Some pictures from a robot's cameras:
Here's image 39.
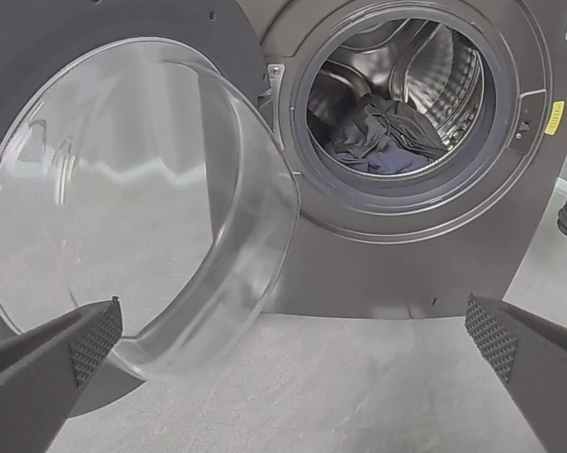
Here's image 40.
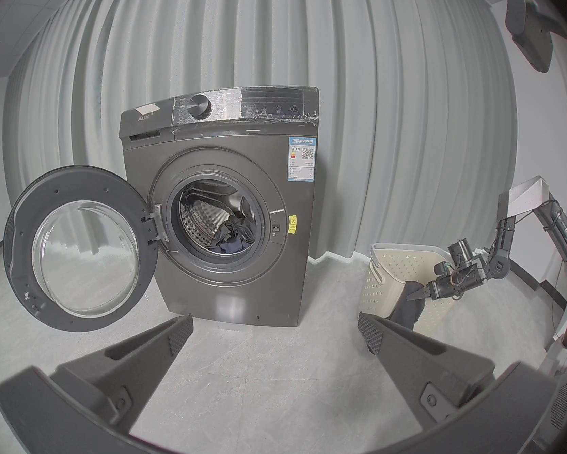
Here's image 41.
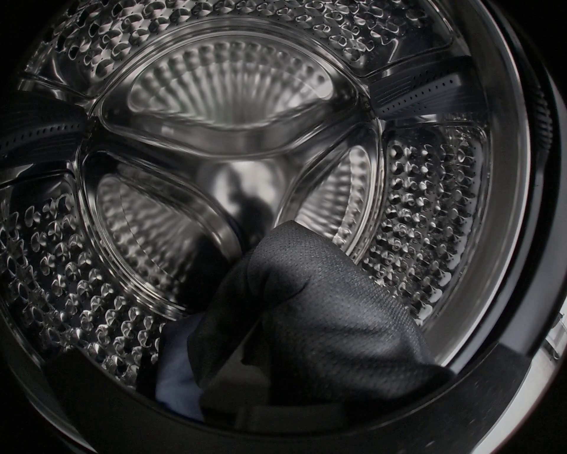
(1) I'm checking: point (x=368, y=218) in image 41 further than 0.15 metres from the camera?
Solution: Yep.
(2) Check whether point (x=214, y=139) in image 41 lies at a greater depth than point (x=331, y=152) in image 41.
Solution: Nope.
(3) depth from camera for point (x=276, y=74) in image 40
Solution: The camera is 0.754 metres from point (x=276, y=74) in image 40.
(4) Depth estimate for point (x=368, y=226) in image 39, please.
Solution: Somewhere near 0.622 metres.
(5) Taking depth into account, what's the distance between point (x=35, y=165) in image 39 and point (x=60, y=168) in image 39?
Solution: It's about 0.021 metres.
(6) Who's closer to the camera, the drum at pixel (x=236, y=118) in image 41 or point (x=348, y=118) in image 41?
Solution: Going with the drum at pixel (x=236, y=118) in image 41.
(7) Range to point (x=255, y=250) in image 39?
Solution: About 0.426 metres.
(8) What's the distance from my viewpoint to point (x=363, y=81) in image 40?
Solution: Depth: 0.764 metres.
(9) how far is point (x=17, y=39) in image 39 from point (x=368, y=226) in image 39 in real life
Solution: Close to 0.555 metres.
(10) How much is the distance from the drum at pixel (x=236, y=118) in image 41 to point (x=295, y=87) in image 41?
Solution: Best guess: 0.094 metres.
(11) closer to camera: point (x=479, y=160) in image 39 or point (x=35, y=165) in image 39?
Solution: The nearer one is point (x=35, y=165) in image 39.
